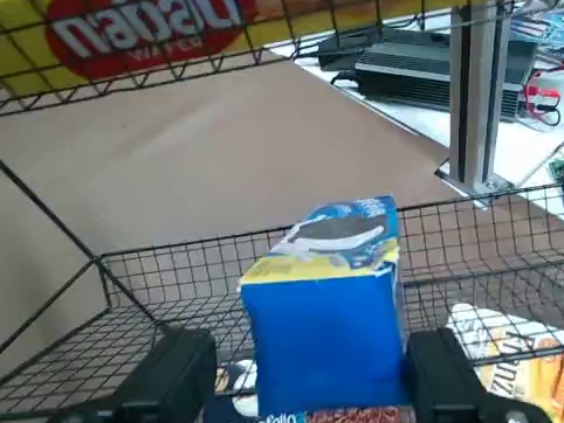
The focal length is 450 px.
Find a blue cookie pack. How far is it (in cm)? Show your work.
Pixel: (317, 296)
Edge pixels: (248, 311), (394, 300)
Size in pixels = √((394 − 248)² + (311 − 300)²) = 146 px
Actual size ≈ 5.2 cm
Depth = focal length × actual size ÷ size in pixels = 450 × 5.2 ÷ 146 = 16.0 cm
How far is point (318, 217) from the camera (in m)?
0.285
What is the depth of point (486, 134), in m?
0.495
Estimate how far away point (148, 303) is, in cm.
52.1
